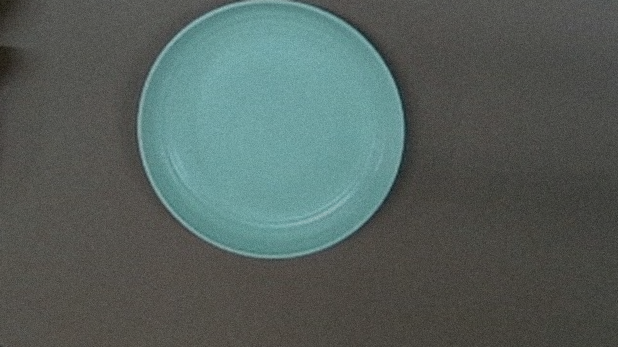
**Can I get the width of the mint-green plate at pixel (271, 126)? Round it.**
~20 centimetres

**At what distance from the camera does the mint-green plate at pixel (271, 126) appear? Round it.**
~58 centimetres

